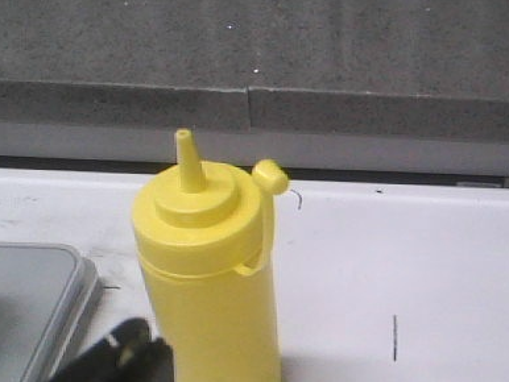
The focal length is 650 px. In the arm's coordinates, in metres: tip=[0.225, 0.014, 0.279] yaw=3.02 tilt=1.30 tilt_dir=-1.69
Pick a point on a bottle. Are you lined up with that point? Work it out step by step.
Bottle: pixel (203, 216)
Going straight down, the gripper lands: below the image
Error right in the image ≈ -0.067 m
Error up in the image ≈ 0.142 m
Image right, in the arm's axes = (cos(yaw), sin(yaw)) = (cos(3.02), sin(3.02)) = (-0.993, 0.121)
Image up, in the arm's axes = (-sin(yaw), cos(yaw)) = (-0.121, -0.993)
Move = error right × image right + error up × image up = -0.067 × (-0.993, 0.121) + 0.142 × (-0.121, -0.993) = (0.049, -0.149) m
Goal = tip + move = (0.225, 0.014) + (0.049, -0.149) = (0.274, -0.135) m
Distance to move = √(0.049² + (-0.149)²) = 0.157 m
Lined up (within 0.02 m)? 0.157 ≥ 0.02, so no
